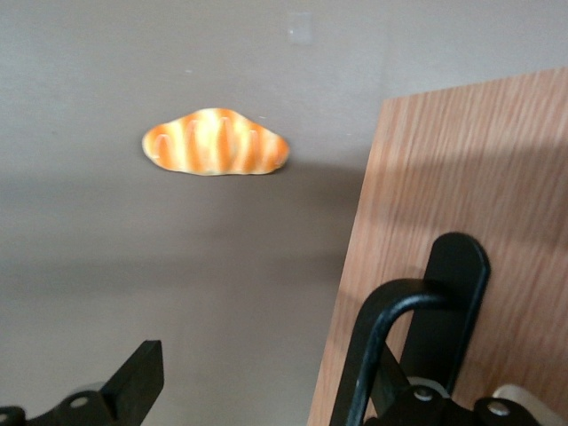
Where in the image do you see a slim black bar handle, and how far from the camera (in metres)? 379,343, 0.126 m
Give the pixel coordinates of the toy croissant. 216,143
